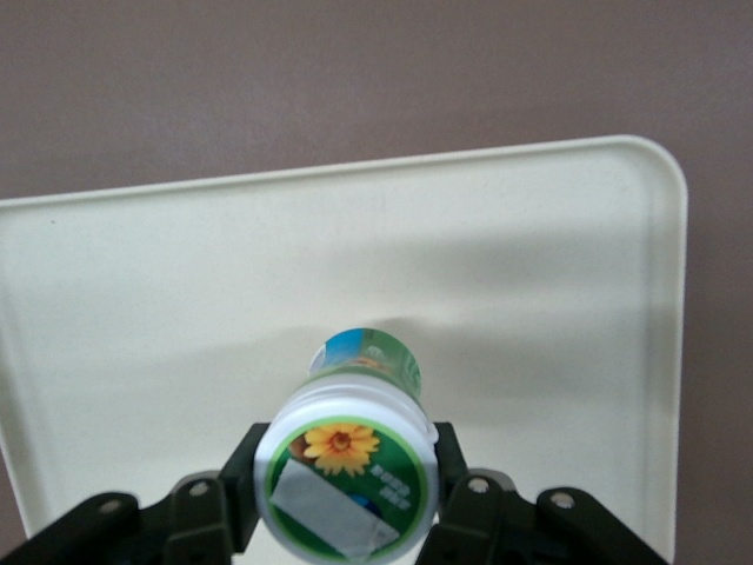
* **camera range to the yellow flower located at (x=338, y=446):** 12.4 centimetres
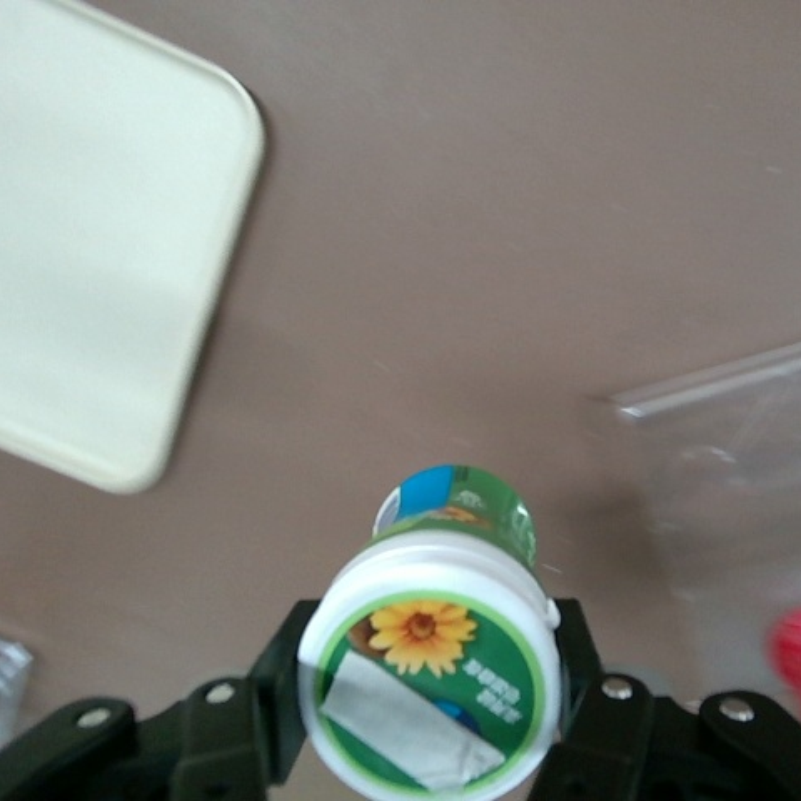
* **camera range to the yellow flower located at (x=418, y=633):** 12.6 centimetres
